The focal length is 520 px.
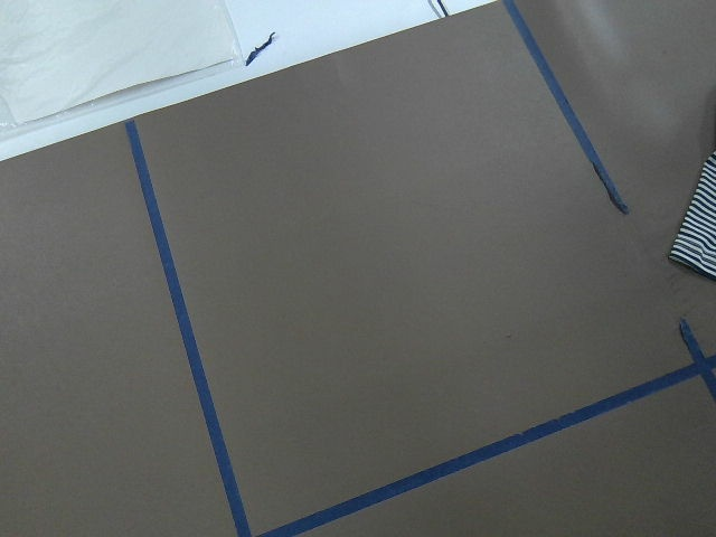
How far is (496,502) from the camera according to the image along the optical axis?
0.411 m

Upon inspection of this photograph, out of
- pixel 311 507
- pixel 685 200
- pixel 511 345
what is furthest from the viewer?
pixel 685 200

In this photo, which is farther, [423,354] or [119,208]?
[119,208]

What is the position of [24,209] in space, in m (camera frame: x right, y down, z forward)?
(-0.312, -0.058, 0.484)

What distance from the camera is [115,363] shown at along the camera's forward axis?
0.445 meters

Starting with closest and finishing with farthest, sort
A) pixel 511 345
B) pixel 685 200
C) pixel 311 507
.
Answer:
pixel 311 507
pixel 511 345
pixel 685 200

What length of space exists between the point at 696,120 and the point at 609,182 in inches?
4.44

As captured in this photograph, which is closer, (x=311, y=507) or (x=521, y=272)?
(x=311, y=507)

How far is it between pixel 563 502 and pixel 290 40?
57.9 centimetres

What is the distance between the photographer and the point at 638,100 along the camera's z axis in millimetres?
504

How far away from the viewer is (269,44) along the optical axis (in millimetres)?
644

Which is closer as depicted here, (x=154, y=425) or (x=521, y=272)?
(x=154, y=425)

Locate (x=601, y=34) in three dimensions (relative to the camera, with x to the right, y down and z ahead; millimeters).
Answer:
(245, -240, 523)

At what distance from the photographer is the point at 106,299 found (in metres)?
0.460

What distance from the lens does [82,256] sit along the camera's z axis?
1.546 feet

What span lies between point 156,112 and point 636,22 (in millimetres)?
490

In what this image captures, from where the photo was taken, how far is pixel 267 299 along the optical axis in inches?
18.03

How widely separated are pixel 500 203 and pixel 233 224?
24.6cm

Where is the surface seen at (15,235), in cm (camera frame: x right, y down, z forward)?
(-31.6, -3.3, 47.8)

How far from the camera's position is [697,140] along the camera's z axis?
0.491m

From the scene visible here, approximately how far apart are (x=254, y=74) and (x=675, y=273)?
0.502 m

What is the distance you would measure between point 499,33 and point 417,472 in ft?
1.404

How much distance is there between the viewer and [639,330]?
44.5cm
